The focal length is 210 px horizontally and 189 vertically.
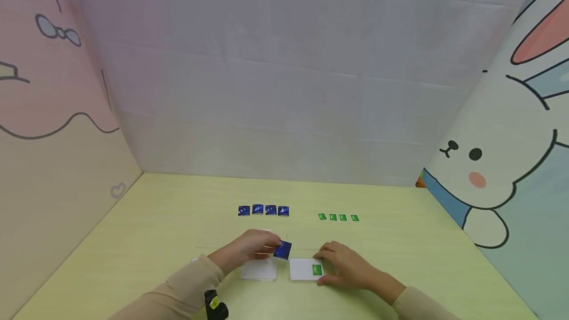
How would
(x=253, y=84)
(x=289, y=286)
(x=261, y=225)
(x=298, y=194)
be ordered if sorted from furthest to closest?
(x=298, y=194), (x=261, y=225), (x=253, y=84), (x=289, y=286)

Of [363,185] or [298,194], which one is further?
[363,185]

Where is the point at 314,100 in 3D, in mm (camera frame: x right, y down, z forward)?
(77, -171, 557)

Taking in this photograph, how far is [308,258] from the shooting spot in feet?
1.633

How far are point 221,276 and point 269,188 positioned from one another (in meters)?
0.362

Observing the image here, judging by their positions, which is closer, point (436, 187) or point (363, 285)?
point (363, 285)

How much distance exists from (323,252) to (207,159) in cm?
42.0

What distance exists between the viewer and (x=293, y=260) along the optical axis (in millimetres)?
491

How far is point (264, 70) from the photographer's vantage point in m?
0.506

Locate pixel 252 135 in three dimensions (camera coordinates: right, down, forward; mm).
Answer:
(-93, -74, 590)

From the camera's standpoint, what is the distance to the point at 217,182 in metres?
0.693

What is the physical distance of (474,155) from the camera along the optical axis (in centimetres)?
58.6

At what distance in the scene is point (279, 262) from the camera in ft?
1.577

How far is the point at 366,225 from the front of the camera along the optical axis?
0.597 meters

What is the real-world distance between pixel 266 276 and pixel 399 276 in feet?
0.960

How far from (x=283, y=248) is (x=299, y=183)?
0.305 meters

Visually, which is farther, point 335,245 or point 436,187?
point 436,187

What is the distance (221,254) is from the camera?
37.3 centimetres

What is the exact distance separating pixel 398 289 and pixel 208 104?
59.2 centimetres

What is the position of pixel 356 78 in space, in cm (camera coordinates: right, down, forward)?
(18.1, -23.0, 54.4)

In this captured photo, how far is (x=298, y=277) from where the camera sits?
46.1cm

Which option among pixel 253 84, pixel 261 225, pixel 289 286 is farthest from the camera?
pixel 261 225

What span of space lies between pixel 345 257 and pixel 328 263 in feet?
0.286
